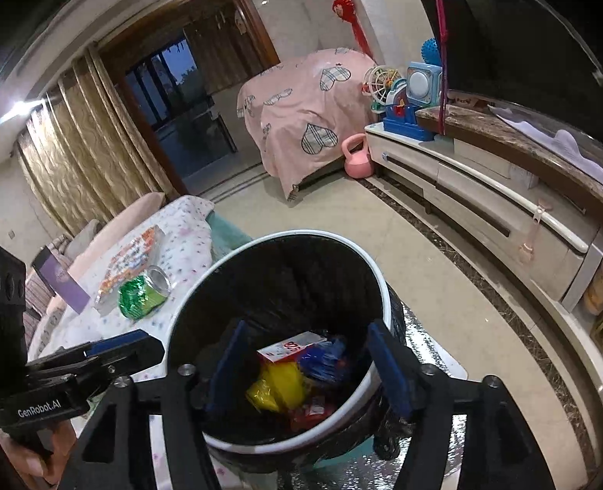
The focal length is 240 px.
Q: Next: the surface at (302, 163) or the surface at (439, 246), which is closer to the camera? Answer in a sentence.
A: Comparing the surface at (302, 163) and the surface at (439, 246), the smaller distance from the camera belongs to the surface at (439, 246).
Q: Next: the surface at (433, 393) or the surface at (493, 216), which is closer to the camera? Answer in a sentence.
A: Comparing the surface at (433, 393) and the surface at (493, 216), the smaller distance from the camera belongs to the surface at (433, 393).
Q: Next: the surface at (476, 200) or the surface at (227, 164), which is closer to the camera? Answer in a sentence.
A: Comparing the surface at (476, 200) and the surface at (227, 164), the smaller distance from the camera belongs to the surface at (476, 200).
